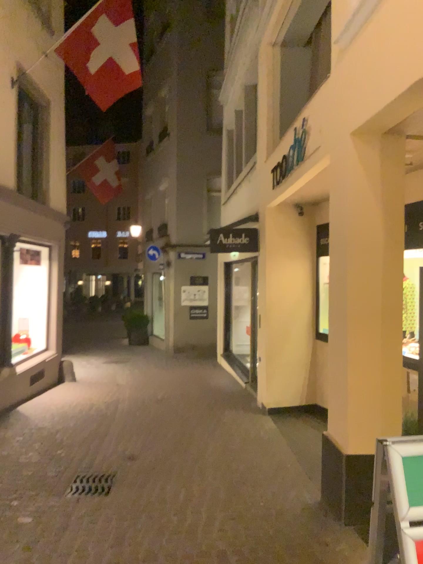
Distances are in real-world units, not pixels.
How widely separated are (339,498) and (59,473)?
99.1 inches

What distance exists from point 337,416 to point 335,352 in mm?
470

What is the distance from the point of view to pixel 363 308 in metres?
3.29

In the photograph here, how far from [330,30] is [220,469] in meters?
3.85

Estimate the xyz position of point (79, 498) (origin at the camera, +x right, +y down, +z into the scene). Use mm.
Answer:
(-1058, 1789, 3809)

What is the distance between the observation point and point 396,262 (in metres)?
3.26

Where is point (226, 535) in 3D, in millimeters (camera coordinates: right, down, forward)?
(107, 1698, 3094)

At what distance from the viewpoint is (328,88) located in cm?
373

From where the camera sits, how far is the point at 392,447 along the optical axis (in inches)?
47.5

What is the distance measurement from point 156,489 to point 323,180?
2955mm

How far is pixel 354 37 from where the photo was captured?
10.3ft

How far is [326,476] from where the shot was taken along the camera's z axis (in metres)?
3.60

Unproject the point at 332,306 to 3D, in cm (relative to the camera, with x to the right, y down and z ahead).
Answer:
(87, 22, 336)

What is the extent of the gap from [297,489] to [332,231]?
213 cm

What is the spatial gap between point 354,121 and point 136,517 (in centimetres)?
313

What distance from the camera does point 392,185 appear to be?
326 cm

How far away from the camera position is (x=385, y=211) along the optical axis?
3.26 meters

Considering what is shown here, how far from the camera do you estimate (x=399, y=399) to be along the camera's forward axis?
333cm
